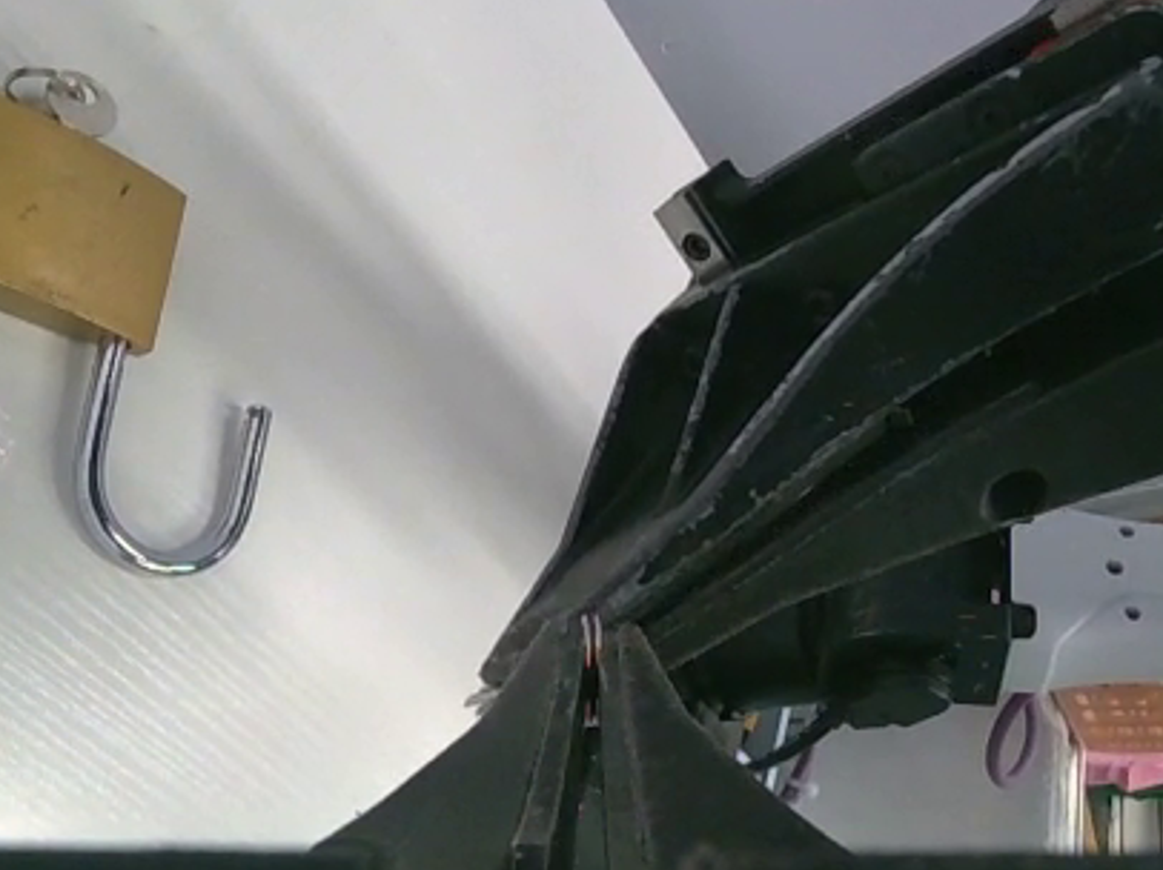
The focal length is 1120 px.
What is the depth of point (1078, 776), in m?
0.972
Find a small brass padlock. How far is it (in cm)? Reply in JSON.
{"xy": [44, 221], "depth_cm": 28.8}
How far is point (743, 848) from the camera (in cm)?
7.5
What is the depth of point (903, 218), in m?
0.170
